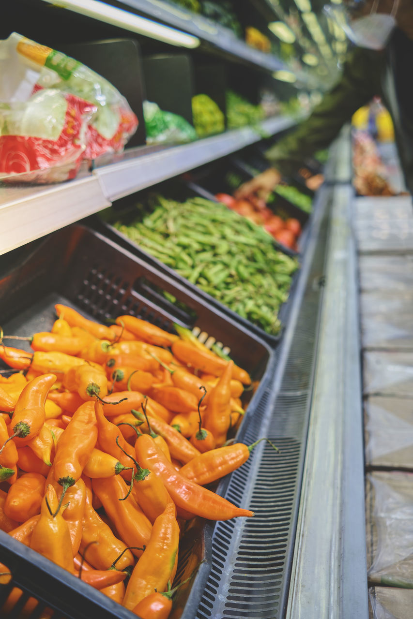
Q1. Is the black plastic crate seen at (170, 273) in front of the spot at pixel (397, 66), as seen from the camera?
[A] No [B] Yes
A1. B

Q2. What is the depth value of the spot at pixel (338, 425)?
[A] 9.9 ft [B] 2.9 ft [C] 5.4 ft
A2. B

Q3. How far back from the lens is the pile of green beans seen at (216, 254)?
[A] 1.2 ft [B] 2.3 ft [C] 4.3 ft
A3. C

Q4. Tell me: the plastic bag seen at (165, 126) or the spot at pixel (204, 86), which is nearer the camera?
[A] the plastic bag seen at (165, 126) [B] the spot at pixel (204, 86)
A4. A

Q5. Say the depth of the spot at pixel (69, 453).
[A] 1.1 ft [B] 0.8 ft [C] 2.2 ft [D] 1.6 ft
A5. C

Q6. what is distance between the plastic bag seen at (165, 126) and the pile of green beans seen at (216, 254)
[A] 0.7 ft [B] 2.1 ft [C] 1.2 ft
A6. C

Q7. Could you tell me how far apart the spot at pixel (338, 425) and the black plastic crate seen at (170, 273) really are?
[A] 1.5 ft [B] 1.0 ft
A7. A

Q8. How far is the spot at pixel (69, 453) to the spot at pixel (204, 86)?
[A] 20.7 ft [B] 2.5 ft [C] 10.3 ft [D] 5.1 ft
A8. D

